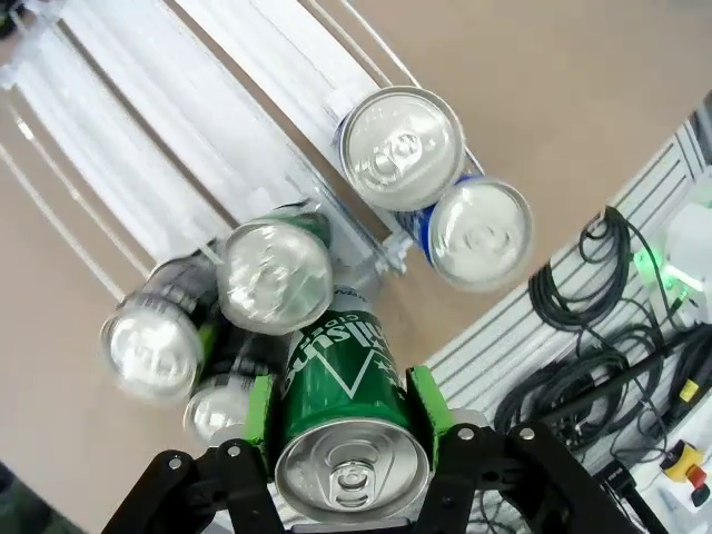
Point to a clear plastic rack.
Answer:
[145, 100]

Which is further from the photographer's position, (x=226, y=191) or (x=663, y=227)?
(x=663, y=227)

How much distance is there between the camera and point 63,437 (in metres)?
0.361

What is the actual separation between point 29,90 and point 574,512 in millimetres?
430

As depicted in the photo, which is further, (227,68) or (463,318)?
(463,318)

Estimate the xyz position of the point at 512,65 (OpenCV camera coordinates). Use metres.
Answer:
(0.127, -0.165, 0.276)

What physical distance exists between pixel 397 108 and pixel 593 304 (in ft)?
1.637

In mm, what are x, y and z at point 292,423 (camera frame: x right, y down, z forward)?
(-20, 50, 126)

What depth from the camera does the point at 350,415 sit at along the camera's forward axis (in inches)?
4.63

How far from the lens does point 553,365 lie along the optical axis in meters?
0.532

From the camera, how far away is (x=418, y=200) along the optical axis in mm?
163

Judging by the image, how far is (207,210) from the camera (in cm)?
28.9

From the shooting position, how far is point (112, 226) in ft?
0.953

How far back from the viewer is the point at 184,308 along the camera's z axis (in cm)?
18.0

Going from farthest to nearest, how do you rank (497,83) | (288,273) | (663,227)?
(663,227)
(497,83)
(288,273)

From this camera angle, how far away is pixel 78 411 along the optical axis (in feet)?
1.145

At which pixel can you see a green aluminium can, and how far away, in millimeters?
(334, 361), 149 millimeters

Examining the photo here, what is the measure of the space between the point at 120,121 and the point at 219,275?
0.190 meters

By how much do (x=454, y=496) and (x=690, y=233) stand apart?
0.603m
